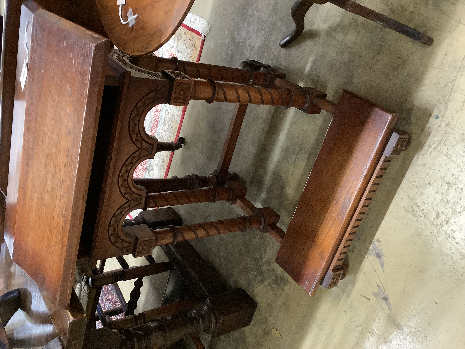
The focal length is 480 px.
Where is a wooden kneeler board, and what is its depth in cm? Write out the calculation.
Location: (338, 192)
Edges: (301, 285), (375, 105)
Apparent size = √((375 − 301)² + (285 − 105)²) = 195 px
Physical size ≈ 52.3 cm
Depth = focal length × physical size ÷ apparent size = 480 × 52.3 ÷ 195 = 128.7 cm
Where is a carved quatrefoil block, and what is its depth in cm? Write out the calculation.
Location: (180, 87)
Edges: (175, 70), (185, 105)
Apparent size = √((185 − 175)² + (105 − 70)²) = 36 px
Physical size ≈ 8.5 cm
Depth = focal length × physical size ÷ apparent size = 480 × 8.5 ÷ 36 = 113.3 cm
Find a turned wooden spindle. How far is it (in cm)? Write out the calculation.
Location: (196, 231)
Edges: (132, 243), (279, 217)
Apparent size = √((279 − 132)² + (243 − 217)²) = 149 px
Physical size ≈ 42.5 cm
Depth = focal length × physical size ÷ apparent size = 480 × 42.5 ÷ 149 = 136.9 cm
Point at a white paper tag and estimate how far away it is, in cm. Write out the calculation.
Location: (24, 75)
Edges: (22, 90), (25, 62)
Apparent size = √((25 − 22)² + (90 − 62)²) = 28 px
Physical size ≈ 6.3 cm
Depth = focal length × physical size ÷ apparent size = 480 × 6.3 ÷ 28 = 108.0 cm
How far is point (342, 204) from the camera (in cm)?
127.1
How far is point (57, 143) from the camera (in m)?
1.005
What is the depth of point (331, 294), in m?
1.439
